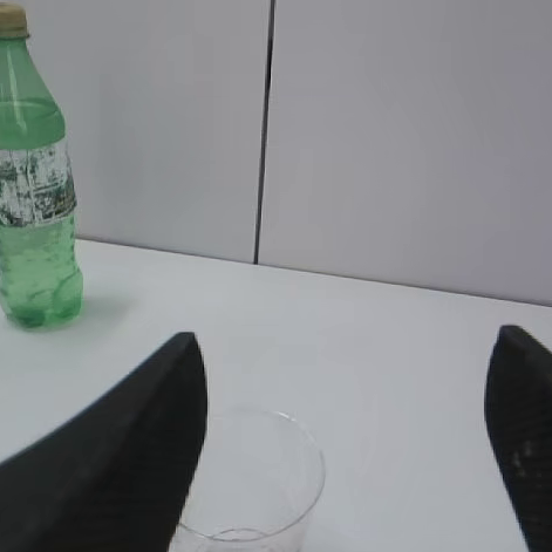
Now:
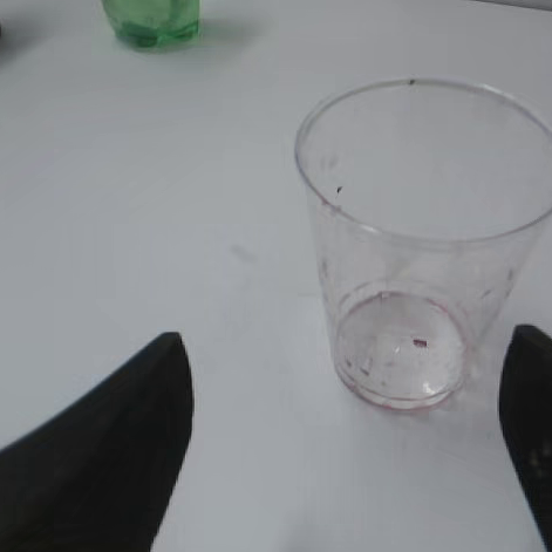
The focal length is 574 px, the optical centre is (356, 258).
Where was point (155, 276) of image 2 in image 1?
hidden
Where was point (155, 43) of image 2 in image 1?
[42, 323]
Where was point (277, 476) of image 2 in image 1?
out of view
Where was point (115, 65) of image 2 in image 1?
[6, 345]
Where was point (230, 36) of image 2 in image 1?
[107, 312]
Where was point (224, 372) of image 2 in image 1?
out of view
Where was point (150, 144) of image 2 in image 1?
[37, 422]
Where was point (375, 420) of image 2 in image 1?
out of view
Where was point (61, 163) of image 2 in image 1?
out of view
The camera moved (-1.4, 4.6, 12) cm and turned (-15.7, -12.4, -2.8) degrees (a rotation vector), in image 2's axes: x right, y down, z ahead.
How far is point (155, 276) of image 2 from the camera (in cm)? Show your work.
Same point in image 1: hidden, so can't triangulate
Depth ≈ 23.9 cm
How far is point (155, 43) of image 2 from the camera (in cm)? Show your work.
Same point in image 1: (42, 323)
Lens distortion: small
With the camera's turn undone = (42, 323) rotated by (15.7, 12.4, 2.8) degrees = (188, 154)
Disparity in y = 154 - 43 = 111 px
Pixels from centre = 154 - 258 = -104 px
Depth = (focal length * move down - pixels from centre * move ahead) / disparity = (574 * 4.6 - (-104) * 12) / 111 = (2640.4 - (-1248)) / 111 = 3888.4 / 111 = 35.0 cm
